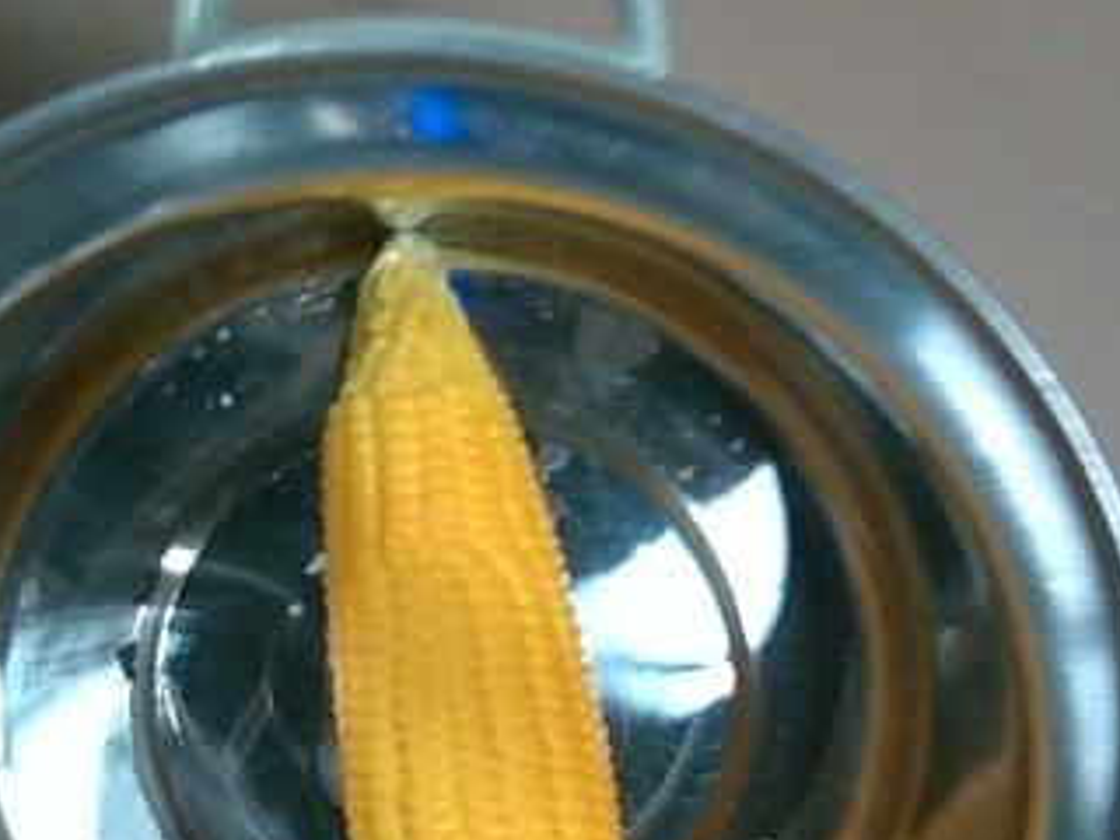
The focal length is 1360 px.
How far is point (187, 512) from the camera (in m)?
0.29
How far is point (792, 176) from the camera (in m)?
0.20
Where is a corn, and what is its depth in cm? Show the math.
Location: (477, 778)
Edge pixels: (350, 836), (614, 803)
Apparent size = √((614 - 350)² + (836 - 803)²) = 266 px
Actual size ≈ 4.5 cm
Distance = focal length · actual size / apparent size = 1360 · 4.5 / 266 = 23.0 cm
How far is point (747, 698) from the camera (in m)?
0.33
